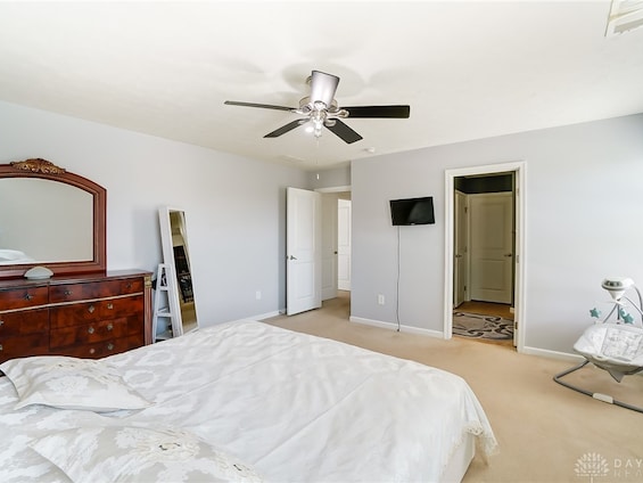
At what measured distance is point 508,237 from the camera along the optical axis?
5.91m

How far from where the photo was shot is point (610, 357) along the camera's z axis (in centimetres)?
241

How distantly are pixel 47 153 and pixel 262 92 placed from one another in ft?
7.22

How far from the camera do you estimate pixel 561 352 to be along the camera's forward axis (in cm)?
328

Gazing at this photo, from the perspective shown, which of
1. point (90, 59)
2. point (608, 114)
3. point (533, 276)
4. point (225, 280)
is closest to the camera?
point (90, 59)

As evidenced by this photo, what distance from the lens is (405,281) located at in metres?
4.38

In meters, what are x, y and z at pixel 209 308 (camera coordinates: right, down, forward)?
(-1.47, 0.88, 4.34)

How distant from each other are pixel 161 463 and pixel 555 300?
12.6 feet

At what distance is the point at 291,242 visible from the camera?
5131 mm

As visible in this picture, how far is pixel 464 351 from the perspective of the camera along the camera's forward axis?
11.7 ft

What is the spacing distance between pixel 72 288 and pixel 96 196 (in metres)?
1.04

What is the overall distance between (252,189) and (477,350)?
12.1ft

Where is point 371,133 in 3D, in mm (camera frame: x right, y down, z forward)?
(567, -1203, 3572)

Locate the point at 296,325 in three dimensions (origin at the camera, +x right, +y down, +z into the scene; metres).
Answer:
(-0.35, 1.21, 4.66)

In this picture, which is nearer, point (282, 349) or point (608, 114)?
point (282, 349)

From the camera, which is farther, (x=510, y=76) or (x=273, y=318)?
(x=273, y=318)

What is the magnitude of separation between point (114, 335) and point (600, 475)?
3738 millimetres

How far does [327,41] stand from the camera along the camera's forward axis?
6.18 feet

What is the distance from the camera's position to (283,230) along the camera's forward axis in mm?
5389

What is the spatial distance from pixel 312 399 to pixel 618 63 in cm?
281

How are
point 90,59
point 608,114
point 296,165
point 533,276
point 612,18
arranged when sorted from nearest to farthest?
point 612,18 → point 90,59 → point 608,114 → point 533,276 → point 296,165

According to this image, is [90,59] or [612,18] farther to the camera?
[90,59]

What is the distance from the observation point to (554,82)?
2.31 meters
